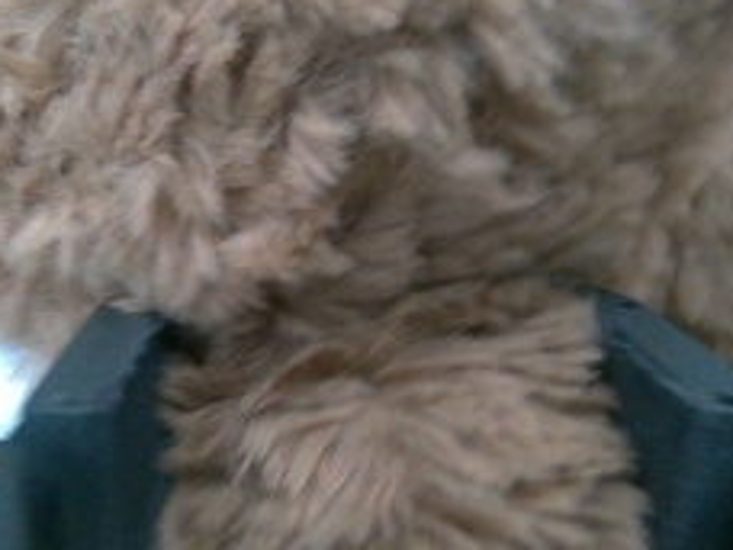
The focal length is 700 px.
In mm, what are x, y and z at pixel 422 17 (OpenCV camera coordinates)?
(6, -27, 74)

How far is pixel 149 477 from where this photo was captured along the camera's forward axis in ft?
0.248

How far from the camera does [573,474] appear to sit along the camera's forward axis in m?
0.080

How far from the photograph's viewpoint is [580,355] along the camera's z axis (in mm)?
87

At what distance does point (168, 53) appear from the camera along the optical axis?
0.255 ft

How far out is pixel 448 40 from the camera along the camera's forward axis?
0.248 ft

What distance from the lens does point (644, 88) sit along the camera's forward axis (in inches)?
3.23

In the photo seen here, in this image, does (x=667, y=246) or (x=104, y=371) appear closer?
(x=104, y=371)

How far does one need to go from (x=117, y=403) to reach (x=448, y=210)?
4.3 cm

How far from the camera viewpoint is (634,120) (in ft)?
0.276

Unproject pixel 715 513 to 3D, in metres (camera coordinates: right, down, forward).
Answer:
(0.035, 0.024, 0.072)

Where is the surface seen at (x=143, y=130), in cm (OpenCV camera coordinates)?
(-2.6, -1.7, 8.1)

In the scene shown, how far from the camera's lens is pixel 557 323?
91 millimetres

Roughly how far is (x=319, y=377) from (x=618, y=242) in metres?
0.042

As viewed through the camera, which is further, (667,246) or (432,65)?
(667,246)

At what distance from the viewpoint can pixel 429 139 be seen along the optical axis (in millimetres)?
77

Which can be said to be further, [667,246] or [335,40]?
[667,246]

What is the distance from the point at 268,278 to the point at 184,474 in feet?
0.084

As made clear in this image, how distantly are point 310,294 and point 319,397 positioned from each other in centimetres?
1.3

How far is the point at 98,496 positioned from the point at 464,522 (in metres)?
0.040
